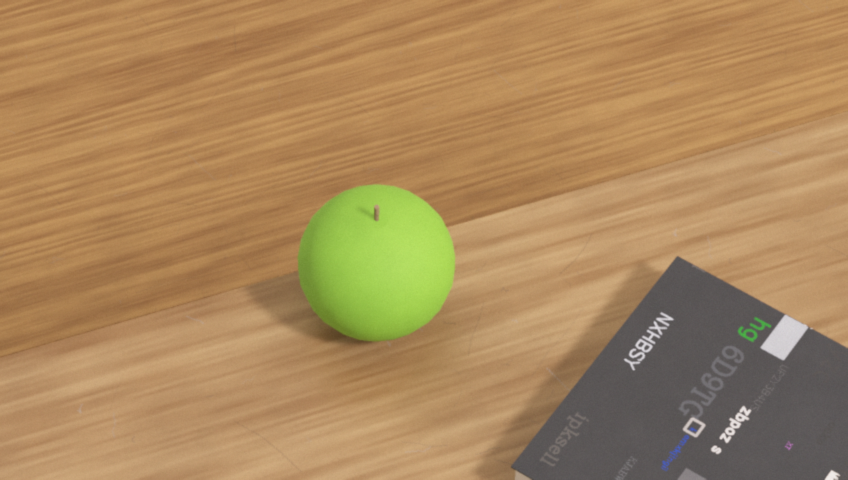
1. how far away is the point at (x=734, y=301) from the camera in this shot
5.0 ft
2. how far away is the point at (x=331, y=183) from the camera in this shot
9.0 ft
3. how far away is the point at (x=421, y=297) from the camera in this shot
4.9 ft
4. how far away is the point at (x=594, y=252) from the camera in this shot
5.1 ft
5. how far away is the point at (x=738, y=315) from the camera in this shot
4.9 ft
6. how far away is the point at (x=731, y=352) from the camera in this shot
4.9 ft
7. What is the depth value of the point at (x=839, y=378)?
4.9 ft
